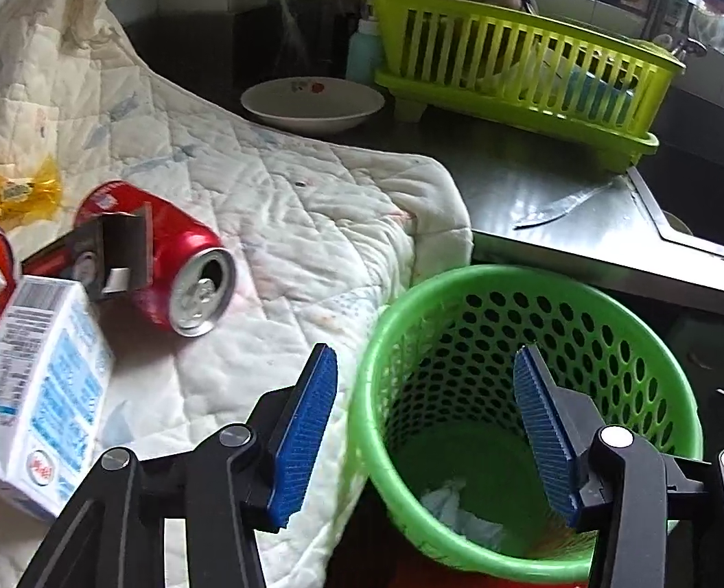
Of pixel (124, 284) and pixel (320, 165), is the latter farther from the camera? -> Yes.
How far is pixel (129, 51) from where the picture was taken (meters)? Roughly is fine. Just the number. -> 0.41
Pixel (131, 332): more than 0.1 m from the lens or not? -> Yes.
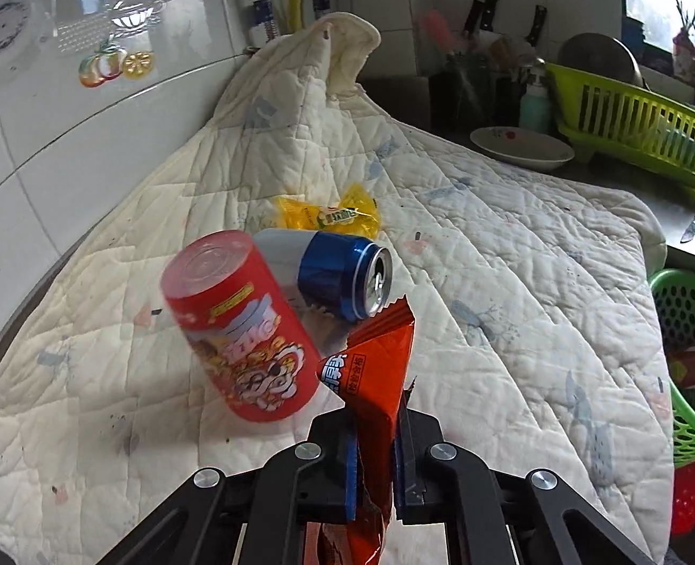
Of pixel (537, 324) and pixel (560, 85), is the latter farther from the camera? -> Yes.
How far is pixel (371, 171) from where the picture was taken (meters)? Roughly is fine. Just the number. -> 0.42
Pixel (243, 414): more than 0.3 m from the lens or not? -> No.
